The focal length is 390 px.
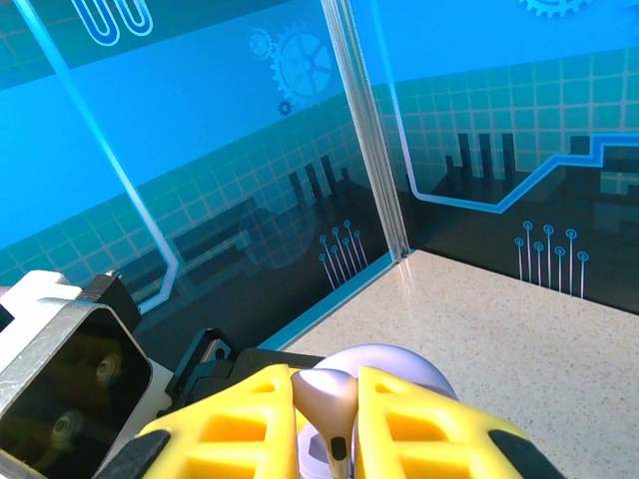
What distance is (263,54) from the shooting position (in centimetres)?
72.3

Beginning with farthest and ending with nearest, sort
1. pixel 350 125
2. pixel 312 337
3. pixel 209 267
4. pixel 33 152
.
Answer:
pixel 350 125 → pixel 312 337 → pixel 209 267 → pixel 33 152

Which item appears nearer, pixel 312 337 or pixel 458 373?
pixel 458 373

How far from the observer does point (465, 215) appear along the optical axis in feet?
2.643

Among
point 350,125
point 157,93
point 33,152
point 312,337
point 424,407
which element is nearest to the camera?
point 424,407

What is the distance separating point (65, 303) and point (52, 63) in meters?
0.607

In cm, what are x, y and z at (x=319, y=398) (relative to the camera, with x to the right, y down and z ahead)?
(0.0, 3.3, 8.2)

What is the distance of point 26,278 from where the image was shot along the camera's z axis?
0.139 m

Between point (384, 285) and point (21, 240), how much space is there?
67.5 cm

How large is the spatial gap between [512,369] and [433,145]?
1.439ft

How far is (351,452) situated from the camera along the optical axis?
0.089 m

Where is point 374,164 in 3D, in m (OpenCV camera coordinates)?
(0.125, -0.184, 0.909)

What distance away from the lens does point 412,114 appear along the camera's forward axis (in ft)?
2.576

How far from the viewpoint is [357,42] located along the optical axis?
79.7 cm

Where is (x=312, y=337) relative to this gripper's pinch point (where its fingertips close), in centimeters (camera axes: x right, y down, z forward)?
(-2.0, 16.0, 71.6)

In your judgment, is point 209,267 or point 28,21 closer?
point 28,21

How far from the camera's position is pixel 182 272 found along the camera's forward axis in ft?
2.385

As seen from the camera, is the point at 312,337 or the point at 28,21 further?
the point at 312,337

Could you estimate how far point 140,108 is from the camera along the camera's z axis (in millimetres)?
629

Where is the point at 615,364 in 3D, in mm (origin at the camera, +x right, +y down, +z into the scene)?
(424, 174, 556)

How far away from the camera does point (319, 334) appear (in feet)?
2.663

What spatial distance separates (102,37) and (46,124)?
0.154 meters

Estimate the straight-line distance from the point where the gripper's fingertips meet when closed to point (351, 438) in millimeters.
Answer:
12

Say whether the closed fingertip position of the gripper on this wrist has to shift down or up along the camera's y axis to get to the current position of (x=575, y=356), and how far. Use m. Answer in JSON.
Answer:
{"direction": "down", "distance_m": 0.137}

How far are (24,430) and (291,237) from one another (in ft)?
2.484

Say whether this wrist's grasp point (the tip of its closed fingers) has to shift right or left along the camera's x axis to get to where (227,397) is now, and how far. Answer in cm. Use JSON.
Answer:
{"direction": "left", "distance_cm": 1.9}

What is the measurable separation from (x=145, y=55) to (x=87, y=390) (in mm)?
648
